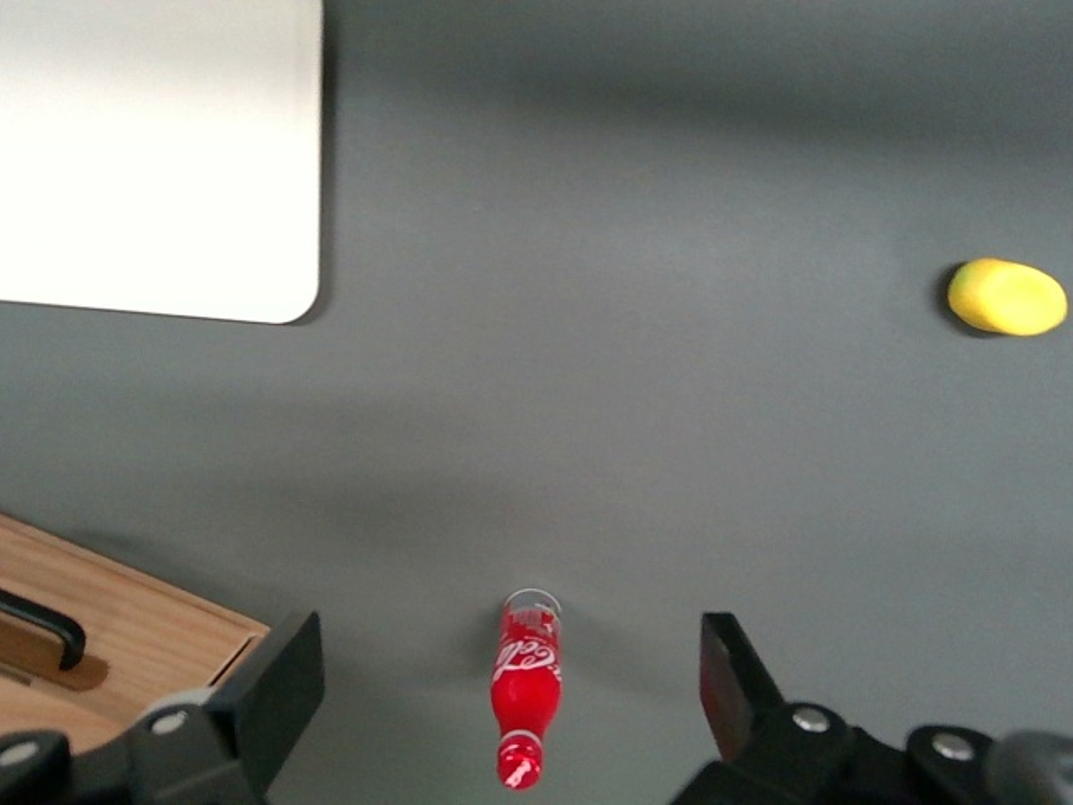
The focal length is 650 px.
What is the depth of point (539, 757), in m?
0.41
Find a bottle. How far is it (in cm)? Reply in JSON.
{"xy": [527, 678], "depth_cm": 45.8}
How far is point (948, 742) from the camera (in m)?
0.09
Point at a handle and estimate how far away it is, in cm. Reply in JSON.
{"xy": [54, 621], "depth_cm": 44.2}
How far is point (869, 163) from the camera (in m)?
0.50
